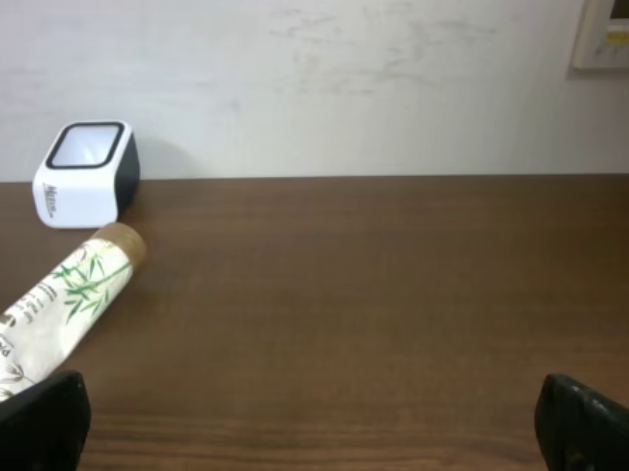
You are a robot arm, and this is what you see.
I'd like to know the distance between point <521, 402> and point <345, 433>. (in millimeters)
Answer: 118 mm
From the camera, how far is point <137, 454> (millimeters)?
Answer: 269 mm
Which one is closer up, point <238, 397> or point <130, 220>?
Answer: Point <238, 397>
